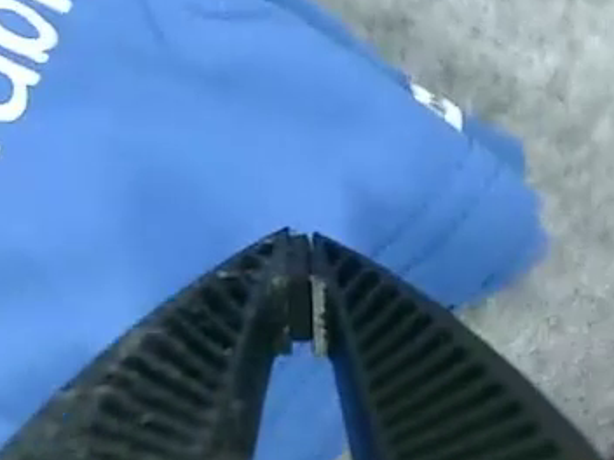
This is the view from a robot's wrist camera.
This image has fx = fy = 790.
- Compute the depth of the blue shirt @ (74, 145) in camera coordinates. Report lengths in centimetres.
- 14.2 centimetres
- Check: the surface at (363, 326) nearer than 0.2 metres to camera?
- yes
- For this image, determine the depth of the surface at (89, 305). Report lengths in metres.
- 0.150 metres
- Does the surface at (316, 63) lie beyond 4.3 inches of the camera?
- yes
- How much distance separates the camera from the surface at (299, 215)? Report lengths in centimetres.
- 14.5 centimetres
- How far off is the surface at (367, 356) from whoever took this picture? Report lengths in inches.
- 4.1 inches
